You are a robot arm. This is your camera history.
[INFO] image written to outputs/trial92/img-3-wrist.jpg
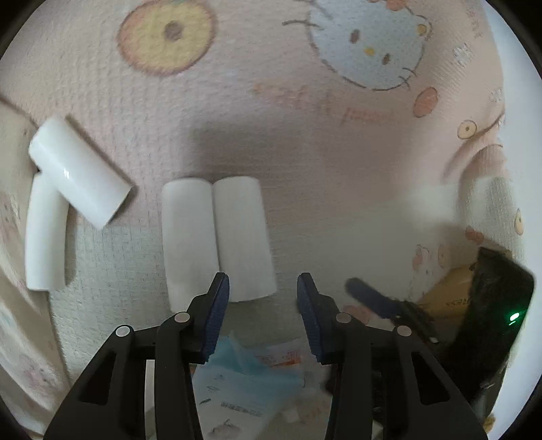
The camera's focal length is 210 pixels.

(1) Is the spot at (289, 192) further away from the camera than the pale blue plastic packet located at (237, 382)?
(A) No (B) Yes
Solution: (B)
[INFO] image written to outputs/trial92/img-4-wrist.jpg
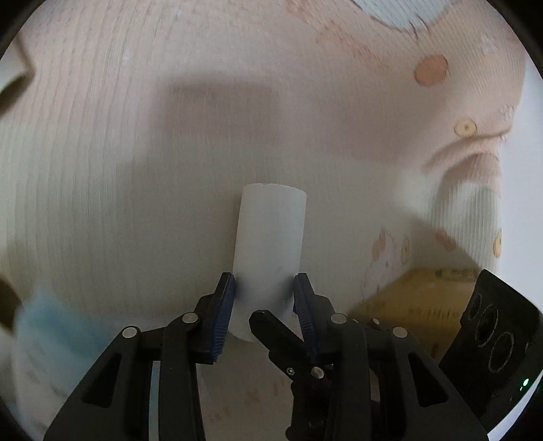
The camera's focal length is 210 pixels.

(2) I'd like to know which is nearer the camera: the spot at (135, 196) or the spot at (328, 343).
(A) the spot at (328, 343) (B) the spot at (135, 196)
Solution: (A)
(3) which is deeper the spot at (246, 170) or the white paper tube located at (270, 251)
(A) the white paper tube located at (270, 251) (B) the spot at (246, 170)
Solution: (B)
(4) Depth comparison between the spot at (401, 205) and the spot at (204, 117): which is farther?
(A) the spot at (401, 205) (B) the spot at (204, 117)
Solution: (A)
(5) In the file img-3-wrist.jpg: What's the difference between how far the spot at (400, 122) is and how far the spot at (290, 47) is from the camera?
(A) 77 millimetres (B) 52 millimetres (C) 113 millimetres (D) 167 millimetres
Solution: (C)
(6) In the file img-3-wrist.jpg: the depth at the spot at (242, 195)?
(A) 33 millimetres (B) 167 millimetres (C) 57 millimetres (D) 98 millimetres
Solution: (B)
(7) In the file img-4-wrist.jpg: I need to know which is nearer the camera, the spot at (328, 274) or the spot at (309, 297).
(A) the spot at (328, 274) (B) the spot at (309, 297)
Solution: (B)
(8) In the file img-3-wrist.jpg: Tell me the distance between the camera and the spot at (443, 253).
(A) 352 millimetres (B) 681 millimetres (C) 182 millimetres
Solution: (A)
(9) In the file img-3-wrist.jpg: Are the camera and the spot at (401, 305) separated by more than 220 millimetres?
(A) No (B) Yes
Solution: (A)
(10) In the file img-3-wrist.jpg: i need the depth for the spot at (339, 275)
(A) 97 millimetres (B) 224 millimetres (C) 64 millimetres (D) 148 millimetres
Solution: (B)
